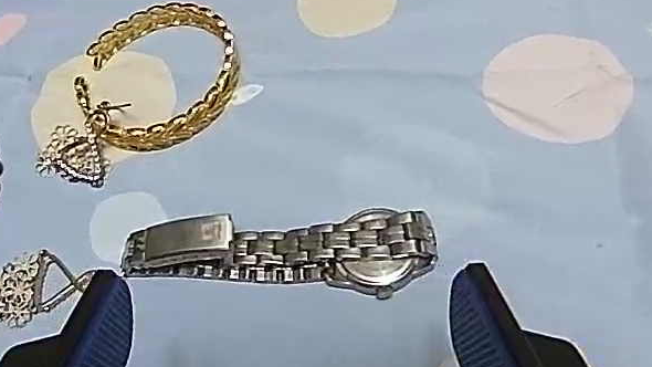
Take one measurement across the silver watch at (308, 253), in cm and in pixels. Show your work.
Actual size ≈ 8.5 cm
Opposite edges: (124, 253), (437, 253)
Size in pixels = 437 - 124 = 313 px
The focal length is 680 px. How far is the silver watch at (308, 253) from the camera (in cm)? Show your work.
Depth = focal length × actual size / size in pixels = 680 × 8.5 / 313 = 18.5 cm
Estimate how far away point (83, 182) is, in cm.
20.6
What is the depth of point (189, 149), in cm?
20.8
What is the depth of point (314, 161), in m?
0.198
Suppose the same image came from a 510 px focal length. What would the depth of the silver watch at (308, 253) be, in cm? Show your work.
Depth = focal length × actual size / size in pixels = 510 × 8.5 / 313 = 13.8 cm
